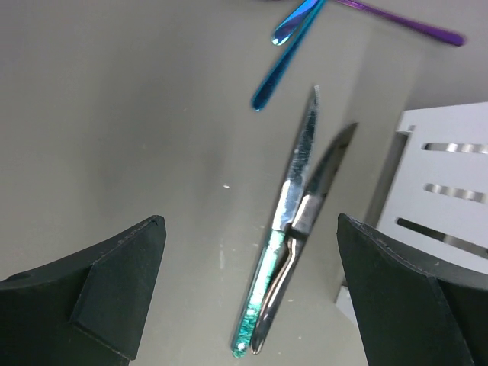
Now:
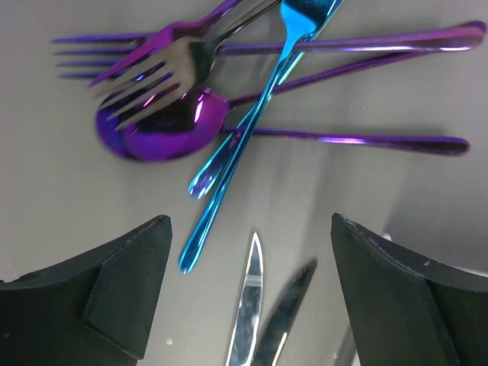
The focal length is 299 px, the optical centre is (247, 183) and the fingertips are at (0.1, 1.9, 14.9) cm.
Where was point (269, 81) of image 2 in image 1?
out of view
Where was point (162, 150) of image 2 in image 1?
out of view
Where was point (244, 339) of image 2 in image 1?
[293, 189]
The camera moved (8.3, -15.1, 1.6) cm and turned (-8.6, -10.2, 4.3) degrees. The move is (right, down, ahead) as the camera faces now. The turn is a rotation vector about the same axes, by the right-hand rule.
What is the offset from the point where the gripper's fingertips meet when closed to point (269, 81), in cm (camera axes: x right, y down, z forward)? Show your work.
Same point in image 1: out of view, so can't triangulate
Depth ≈ 16.6 cm
Right of the camera = (x - centre x) * depth / focal length = (269 - 247) * 16.6 / 299 = 1.2 cm
Down from the camera = (y - centre y) * depth / focal length = (81 - 183) * 16.6 / 299 = -5.7 cm
From the fingertips = (right, down, depth) - fingertips = (1.2, -5.7, 16.6) - (0.1, 1.9, 14.9) = (1.1, -7.6, 1.7) cm
Between the fingers? no
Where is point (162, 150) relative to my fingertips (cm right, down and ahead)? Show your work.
Same point in image 1: out of view, so can't triangulate
Depth ≈ 15.0 cm
Right of the camera = (x - centre x) * depth / focal length = (162 - 247) * 15.0 / 299 = -4.3 cm
Down from the camera = (y - centre y) * depth / focal length = (150 - 183) * 15.0 / 299 = -1.7 cm
From the fingertips = (right, down, depth) - fingertips = (-4.3, -1.7, 15.0) - (0.1, 1.9, 14.9) = (-4.4, -3.6, 0.1) cm
Between the fingers? no
